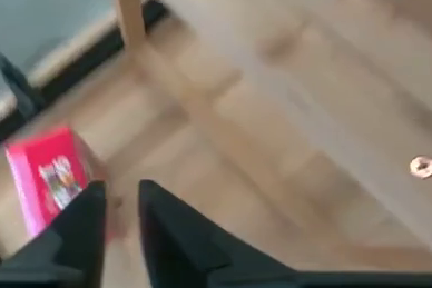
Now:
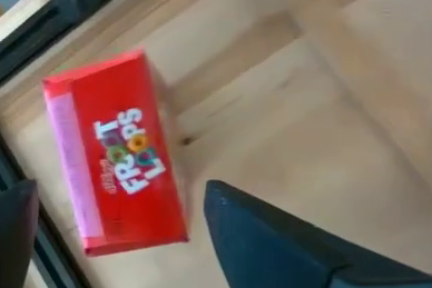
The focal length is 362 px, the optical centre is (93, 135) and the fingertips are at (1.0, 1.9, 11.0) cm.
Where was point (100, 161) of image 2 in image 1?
[44, 192]
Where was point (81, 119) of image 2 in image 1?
[32, 168]
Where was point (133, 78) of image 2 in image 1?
[64, 142]
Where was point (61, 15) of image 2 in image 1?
[20, 116]
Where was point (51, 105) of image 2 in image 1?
[13, 162]
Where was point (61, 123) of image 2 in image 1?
[20, 172]
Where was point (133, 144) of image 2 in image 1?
[64, 180]
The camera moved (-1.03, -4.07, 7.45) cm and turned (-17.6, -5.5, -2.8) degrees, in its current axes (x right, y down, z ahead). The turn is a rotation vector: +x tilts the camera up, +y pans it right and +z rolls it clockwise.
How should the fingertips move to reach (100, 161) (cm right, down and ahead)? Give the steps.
Match in image 1: (44, 192)
Lens distortion: small
With the camera's turn undone = (44, 192) rotated by (17.6, 5.5, 2.8) degrees = (79, 78)
Disparity in y = 78 - 161 = -83 px
Pixels from centre = 78 - 135 = -57 px
Depth = (focal length * move down - pixels from centre * move ahead) / disparity = (362 * (-4.07) - (-57) * 7.45) / (-83) = (-1473.34 - (-424.65)) / (-83) = -1048.69 / (-83) = 12.6 cm
Right of the camera = (x - centre x) * depth / focal length = (100 - 93) * 12.6 / 362 = 0.2 cm
Down from the camera = (y - centre y) * depth / focal length = (161 - 135) * 12.6 / 362 = 0.9 cm
From the fingertips = (right, down, depth) - fingertips = (0.2, 0.9, 12.6) - (1.0, 1.9, 11.0) = (-0.8, -1.0, 1.6) cm
Would closing now pinch that exact spot? no
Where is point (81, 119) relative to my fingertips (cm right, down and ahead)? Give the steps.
Match in image 1: (32, 168)
Lens distortion: small
With the camera's turn undone = (32, 168) rotated by (17.6, 5.5, 2.8) degrees = (68, 53)
Disparity in y = 53 - 119 = -66 px
Pixels from centre = 53 - 135 = -82 px
Depth = (focal length * move down - pixels from centre * move ahead) / disparity = (362 * (-4.07) - (-82) * 7.45) / (-66) = (-1473.34 - (-610.9)) / (-66) = -862.44 / (-66) = 13.1 cm
Right of the camera = (x - centre x) * depth / focal length = (81 - 93) * 13.1 / 362 = -0.4 cm
Down from the camera = (y - centre y) * depth / focal length = (119 - 135) * 13.1 / 362 = -0.6 cm
From the fingertips = (right, down, depth) - fingertips = (-0.4, -0.6, 13.1) - (1.0, 1.9, 11.0) = (-1.4, -2.5, 2.1) cm
Would closing now pinch that exact spot? no
